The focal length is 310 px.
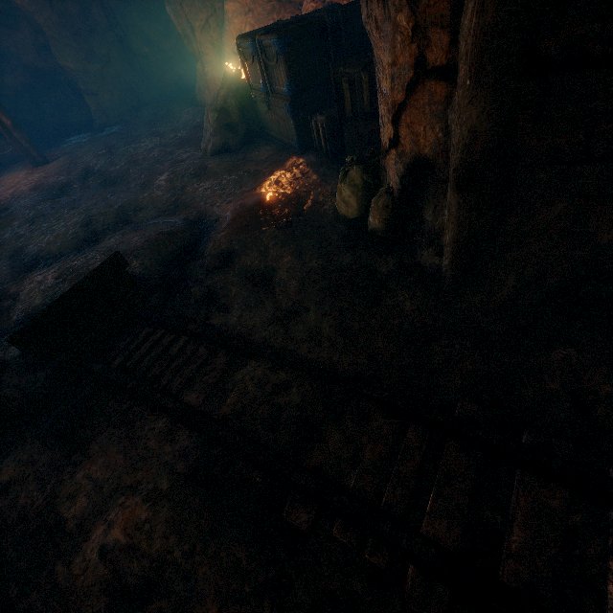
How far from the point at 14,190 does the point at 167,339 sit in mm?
10563

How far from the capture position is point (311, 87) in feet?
17.8

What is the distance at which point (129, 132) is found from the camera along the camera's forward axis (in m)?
11.8

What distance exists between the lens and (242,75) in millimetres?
7238

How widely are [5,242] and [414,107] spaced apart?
8261mm

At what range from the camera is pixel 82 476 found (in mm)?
2326

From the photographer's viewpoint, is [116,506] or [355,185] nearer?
[116,506]

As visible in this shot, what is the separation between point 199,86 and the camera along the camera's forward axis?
35.5 feet

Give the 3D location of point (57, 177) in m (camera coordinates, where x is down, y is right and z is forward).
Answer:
(-3.95, -7.63, 9.41)

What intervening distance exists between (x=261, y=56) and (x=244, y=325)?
17.2ft

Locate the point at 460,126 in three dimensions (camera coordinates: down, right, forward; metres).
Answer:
(-1.10, 0.94, 1.88)

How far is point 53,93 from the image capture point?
14.3m

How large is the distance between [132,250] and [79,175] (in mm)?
6918

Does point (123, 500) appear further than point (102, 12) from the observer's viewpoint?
No

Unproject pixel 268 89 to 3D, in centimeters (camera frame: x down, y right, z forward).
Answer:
(-414, -72, 586)

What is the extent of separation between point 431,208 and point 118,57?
16927mm

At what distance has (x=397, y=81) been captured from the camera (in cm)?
233

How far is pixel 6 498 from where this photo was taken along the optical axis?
94.4 inches

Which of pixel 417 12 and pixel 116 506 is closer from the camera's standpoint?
pixel 417 12

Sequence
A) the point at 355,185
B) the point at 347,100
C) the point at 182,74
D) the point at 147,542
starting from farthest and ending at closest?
1. the point at 182,74
2. the point at 347,100
3. the point at 355,185
4. the point at 147,542

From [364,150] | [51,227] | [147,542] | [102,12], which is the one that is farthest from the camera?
[102,12]

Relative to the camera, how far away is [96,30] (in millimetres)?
12297

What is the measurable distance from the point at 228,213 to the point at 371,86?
108 inches
